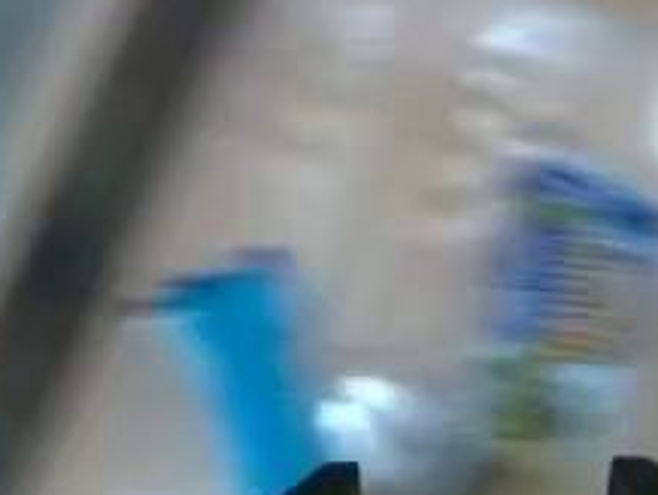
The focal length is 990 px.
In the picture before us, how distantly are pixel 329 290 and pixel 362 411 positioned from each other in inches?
1.40

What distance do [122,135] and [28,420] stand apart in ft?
0.285

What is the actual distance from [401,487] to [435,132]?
10.0 centimetres

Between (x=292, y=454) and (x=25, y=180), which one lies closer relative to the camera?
(x=292, y=454)

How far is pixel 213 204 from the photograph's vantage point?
0.290 meters

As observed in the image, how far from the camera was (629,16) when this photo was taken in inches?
11.05

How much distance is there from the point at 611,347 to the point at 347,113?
0.329ft

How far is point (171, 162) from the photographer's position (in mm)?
295

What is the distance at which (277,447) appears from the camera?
24.3 cm

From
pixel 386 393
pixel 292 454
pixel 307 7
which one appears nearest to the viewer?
pixel 292 454

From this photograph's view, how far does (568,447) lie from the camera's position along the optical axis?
0.844 ft

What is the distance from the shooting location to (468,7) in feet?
0.950

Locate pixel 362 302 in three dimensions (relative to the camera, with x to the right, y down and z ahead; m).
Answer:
(0.010, 0.016, 0.276)

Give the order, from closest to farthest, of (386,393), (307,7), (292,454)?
(292,454) → (386,393) → (307,7)

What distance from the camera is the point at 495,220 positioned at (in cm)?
27.4

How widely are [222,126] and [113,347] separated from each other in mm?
72

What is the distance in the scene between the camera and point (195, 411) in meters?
0.278

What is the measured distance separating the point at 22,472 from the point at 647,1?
0.731 ft

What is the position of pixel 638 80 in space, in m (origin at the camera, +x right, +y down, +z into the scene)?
(0.087, -0.047, 0.276)

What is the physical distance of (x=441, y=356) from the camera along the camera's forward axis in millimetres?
268

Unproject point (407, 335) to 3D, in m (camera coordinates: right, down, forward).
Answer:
(0.022, 0.025, 0.271)

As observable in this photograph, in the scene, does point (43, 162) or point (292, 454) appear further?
point (43, 162)
